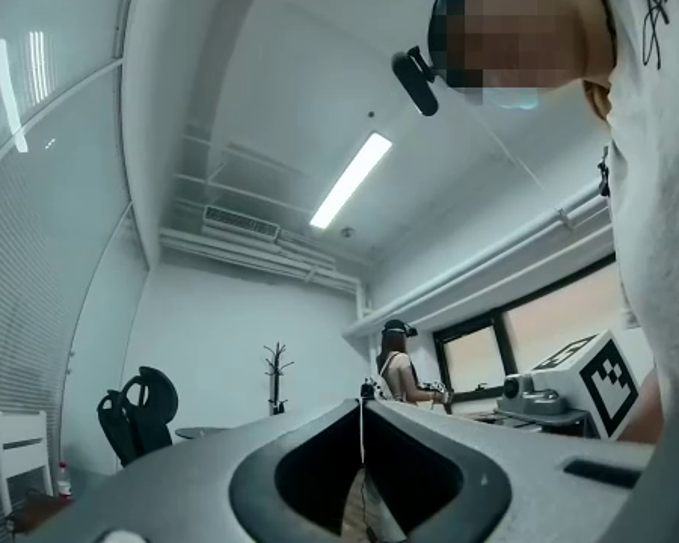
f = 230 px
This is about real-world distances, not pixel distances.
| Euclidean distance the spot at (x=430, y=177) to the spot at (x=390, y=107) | 1.0 m |
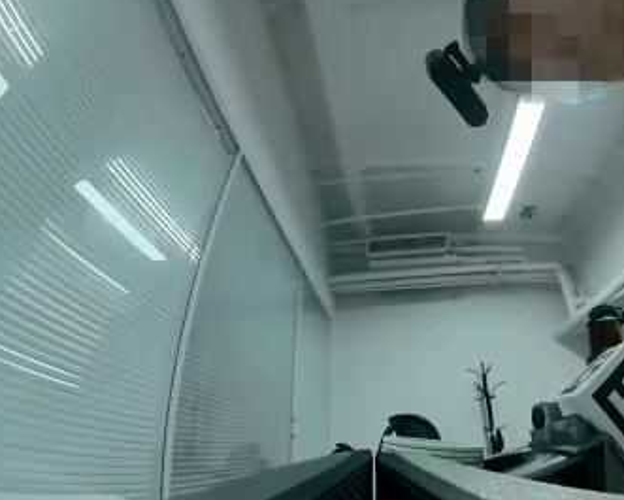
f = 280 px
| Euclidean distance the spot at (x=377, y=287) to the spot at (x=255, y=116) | 2.2 m |
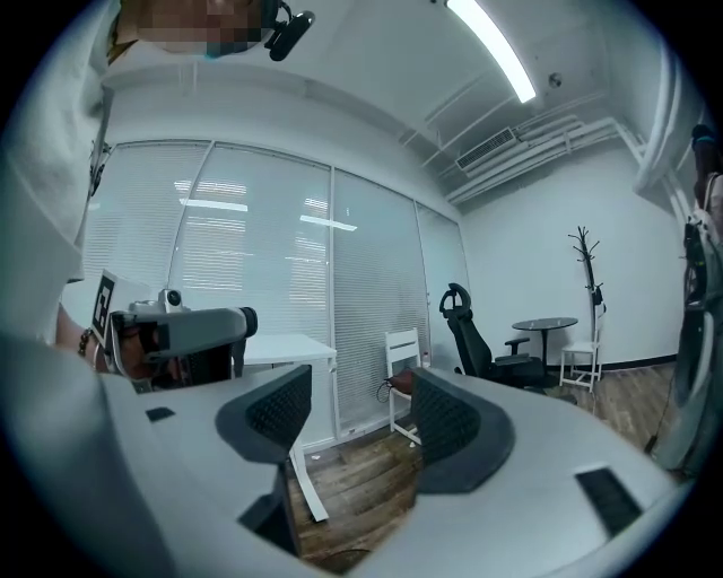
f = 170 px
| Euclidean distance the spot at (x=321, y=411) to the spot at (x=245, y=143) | 2.2 m |
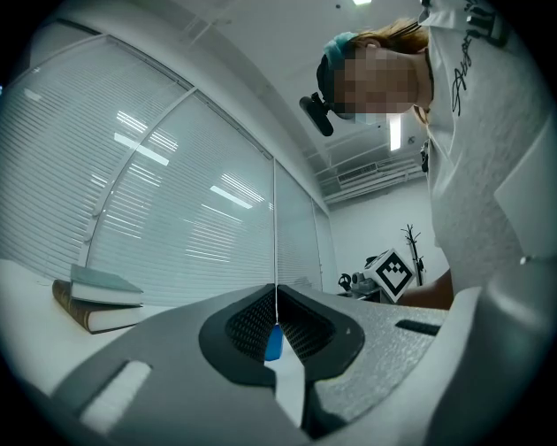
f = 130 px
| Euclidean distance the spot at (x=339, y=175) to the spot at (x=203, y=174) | 2.7 m |
